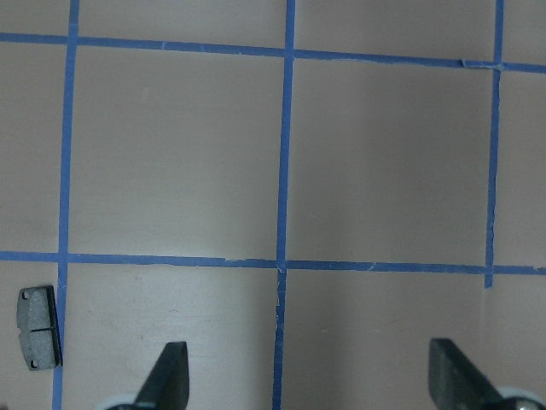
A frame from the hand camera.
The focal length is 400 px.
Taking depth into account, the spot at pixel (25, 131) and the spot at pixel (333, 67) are 34.9 centimetres apart.
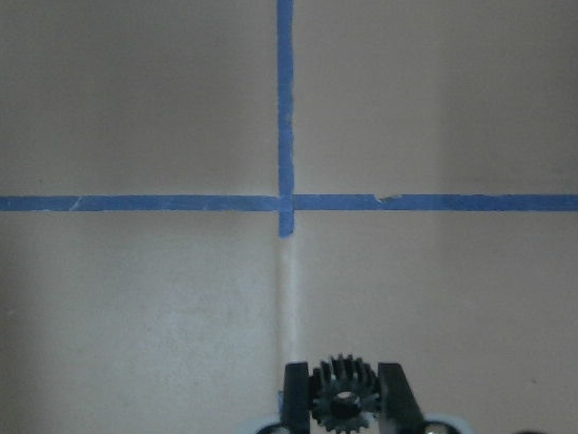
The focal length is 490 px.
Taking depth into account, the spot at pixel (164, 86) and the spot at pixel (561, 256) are 26.6 centimetres apart.
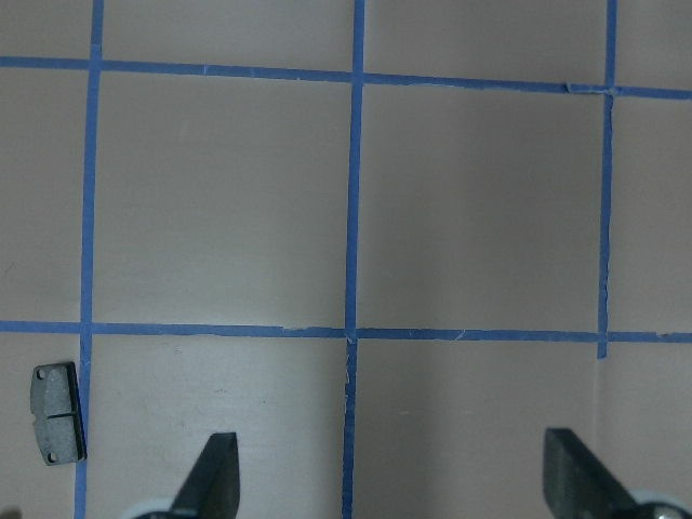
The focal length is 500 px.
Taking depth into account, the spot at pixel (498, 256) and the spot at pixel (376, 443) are 21.1 centimetres apart.
